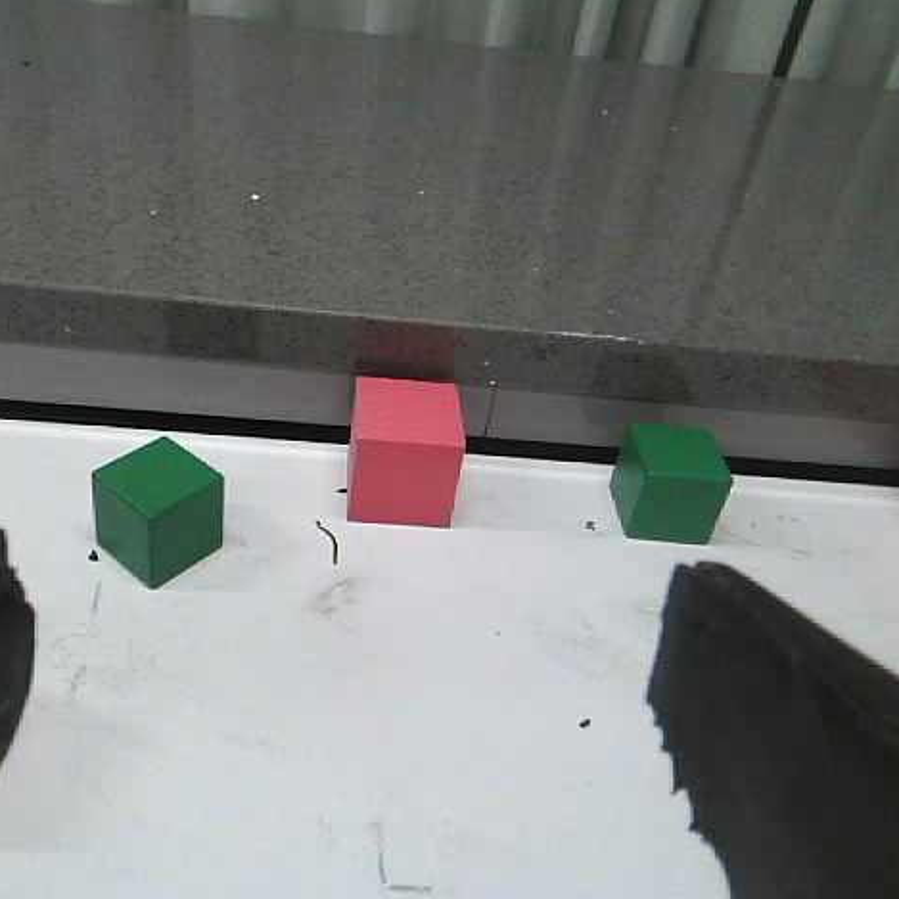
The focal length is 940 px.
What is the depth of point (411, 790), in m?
0.399
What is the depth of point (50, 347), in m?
0.552
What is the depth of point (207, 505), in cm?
47.8
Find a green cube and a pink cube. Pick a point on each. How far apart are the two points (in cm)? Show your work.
Green cube: at (160, 497), depth ≈ 46.1 cm
Pink cube: at (407, 430), depth ≈ 50.6 cm
Gap across the image ≈ 12.7 cm
Depth gap = 50.6 − 46.1 = 4.5 cm
Straight-line distance = √(gap across the image² + depth gap²) = √(12.7² + 4.5²) = 13.5 cm
